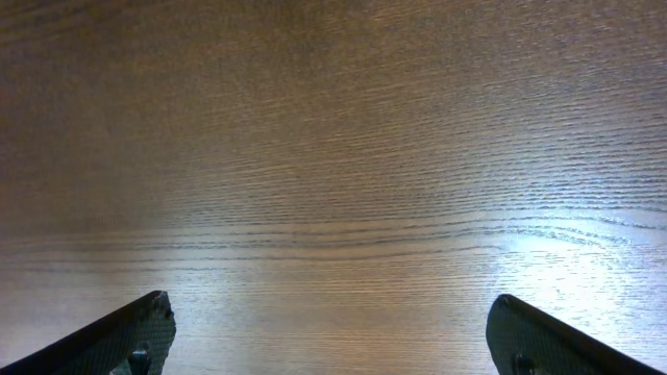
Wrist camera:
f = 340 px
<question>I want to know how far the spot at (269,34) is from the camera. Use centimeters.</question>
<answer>Roughly 17.8 centimeters.</answer>
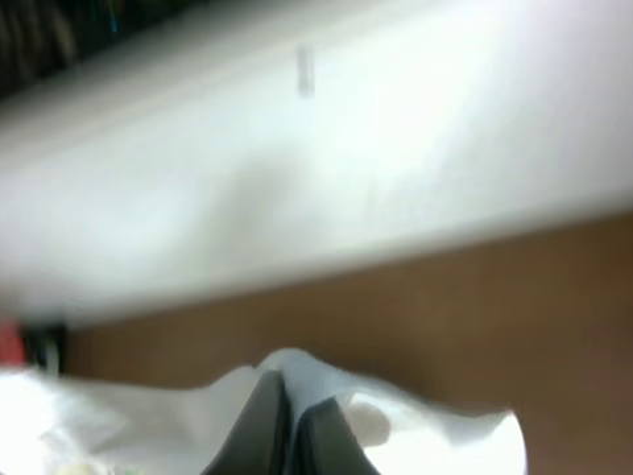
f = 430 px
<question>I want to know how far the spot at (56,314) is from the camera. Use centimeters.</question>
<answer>Roughly 84.4 centimeters.</answer>
